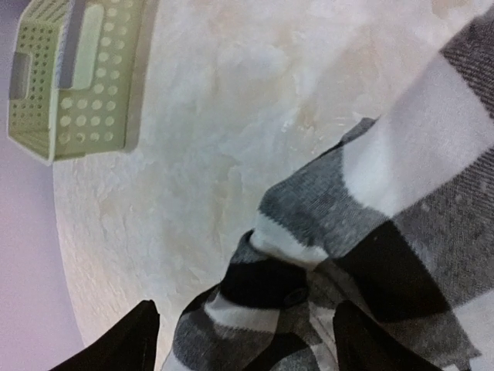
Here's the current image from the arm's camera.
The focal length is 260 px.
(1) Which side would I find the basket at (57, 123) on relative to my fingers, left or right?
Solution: Left, as far as I can tell.
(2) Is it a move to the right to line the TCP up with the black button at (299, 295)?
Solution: yes
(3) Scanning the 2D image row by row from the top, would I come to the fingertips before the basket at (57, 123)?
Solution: No.
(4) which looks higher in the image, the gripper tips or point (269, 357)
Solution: The gripper tips are higher in the image.
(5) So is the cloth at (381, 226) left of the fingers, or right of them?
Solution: Pretty sure it's right.
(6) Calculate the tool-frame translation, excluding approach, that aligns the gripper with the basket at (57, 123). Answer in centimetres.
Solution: Shift 14.8 cm to the left and 5.8 cm up.
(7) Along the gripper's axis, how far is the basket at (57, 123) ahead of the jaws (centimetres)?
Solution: Around 10.8 cm to go.
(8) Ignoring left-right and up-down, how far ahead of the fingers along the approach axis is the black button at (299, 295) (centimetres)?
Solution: Looks like 1.4 cm.
